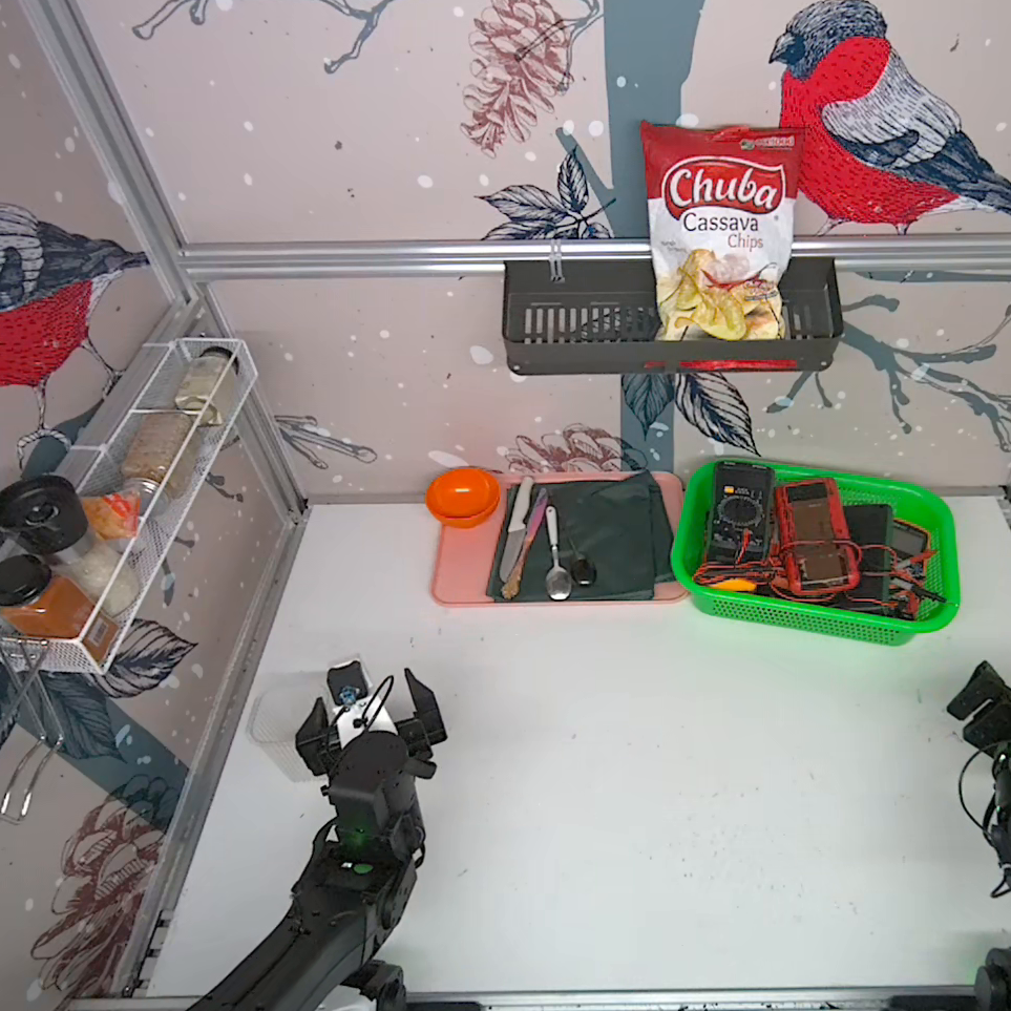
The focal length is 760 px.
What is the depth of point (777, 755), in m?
0.94
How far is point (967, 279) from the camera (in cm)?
101.9
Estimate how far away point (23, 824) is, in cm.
63.2
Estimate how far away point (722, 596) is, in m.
0.99
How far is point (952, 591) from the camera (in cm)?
99.4
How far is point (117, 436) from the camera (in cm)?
79.6
